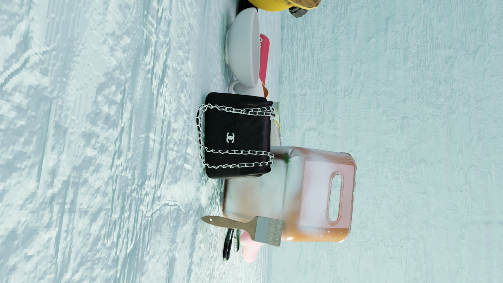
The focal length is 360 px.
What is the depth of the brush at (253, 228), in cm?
62.5
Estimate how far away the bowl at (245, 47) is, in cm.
82.2
